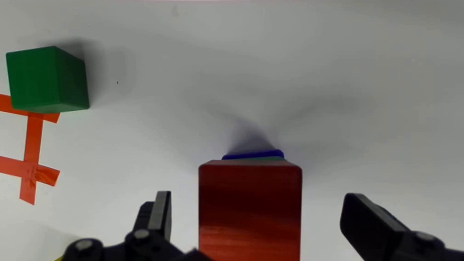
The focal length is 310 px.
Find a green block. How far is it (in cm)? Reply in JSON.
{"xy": [46, 76], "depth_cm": 27.1}
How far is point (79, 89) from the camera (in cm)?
30.4
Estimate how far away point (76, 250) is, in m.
0.104
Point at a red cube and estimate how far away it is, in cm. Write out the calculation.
Location: (250, 189)
Endpoints: (199, 210), (300, 213)
Apparent span = √((300 - 199)² + (213 - 210)²) = 101 px
True span ≈ 5.0 cm
Distance from the camera = focal length · true span / apparent span = 310 · 5.0 / 101 = 15.3 cm
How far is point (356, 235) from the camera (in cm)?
14.7
